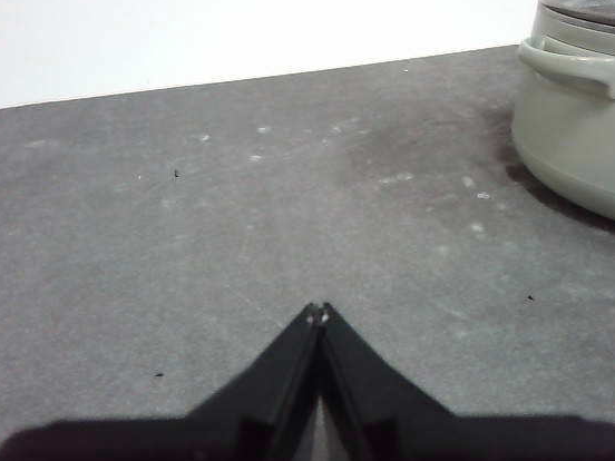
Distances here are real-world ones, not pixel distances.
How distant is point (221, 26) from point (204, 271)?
1.482 ft

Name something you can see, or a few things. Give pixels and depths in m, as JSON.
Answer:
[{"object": "pot", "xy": [599, 139], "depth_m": 0.319}]

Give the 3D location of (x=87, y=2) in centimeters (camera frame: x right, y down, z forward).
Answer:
(-27.4, -28.5, 63.4)

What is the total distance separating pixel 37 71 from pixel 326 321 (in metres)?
0.690

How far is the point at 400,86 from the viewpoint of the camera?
2.102ft

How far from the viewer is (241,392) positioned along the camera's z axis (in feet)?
0.284

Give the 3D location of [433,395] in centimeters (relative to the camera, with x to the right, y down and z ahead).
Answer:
(6.3, 8.2, 25.2)

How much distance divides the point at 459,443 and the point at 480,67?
2.347 ft

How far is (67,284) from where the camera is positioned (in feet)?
1.134

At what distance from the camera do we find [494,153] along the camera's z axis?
0.467 metres

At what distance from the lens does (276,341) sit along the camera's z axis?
108 millimetres

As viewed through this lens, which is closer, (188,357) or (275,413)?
(275,413)

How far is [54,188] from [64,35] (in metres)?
0.291

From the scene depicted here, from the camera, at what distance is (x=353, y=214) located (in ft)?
1.293

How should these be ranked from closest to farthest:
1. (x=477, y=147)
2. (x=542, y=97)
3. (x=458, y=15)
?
(x=542, y=97) → (x=477, y=147) → (x=458, y=15)

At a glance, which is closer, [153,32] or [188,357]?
[188,357]

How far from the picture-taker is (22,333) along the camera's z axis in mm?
309

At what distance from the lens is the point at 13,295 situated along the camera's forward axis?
0.339m
